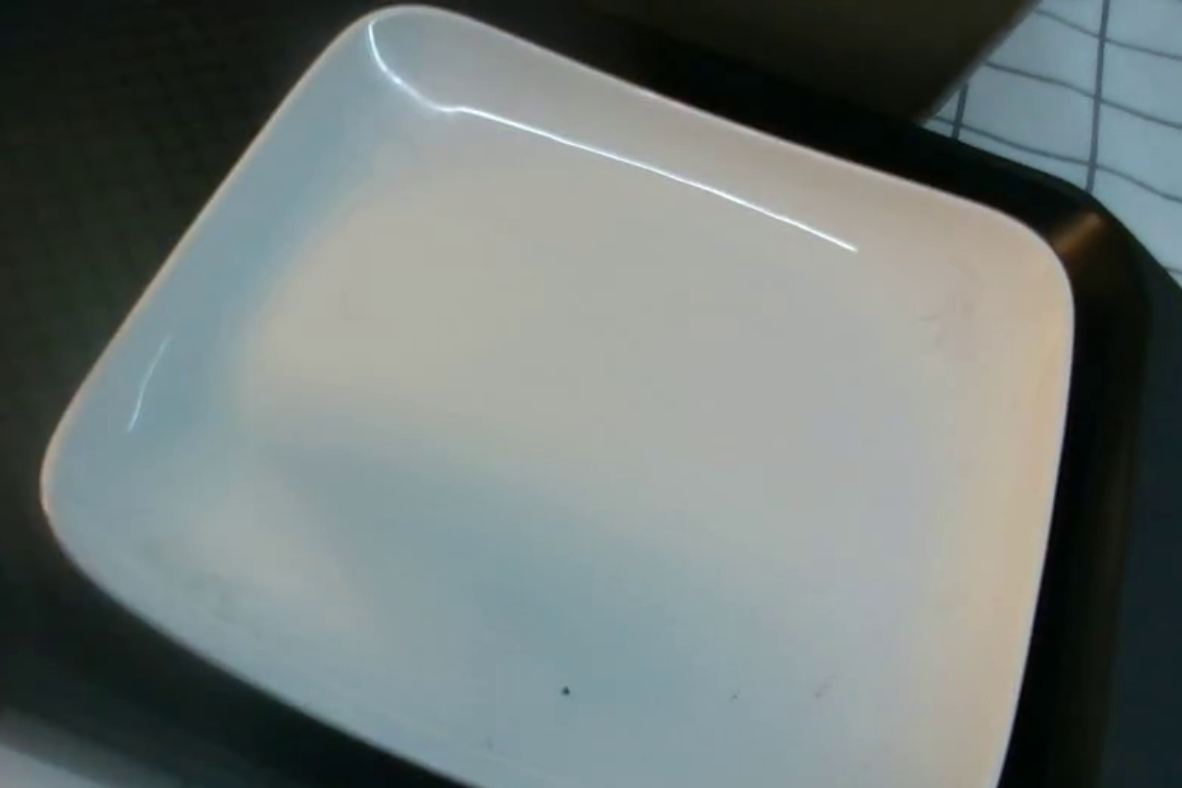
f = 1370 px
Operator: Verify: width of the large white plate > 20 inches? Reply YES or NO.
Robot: NO
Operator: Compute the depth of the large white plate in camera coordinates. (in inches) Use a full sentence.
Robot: Seen from the camera, the large white plate lies at a depth of 15.6 inches.
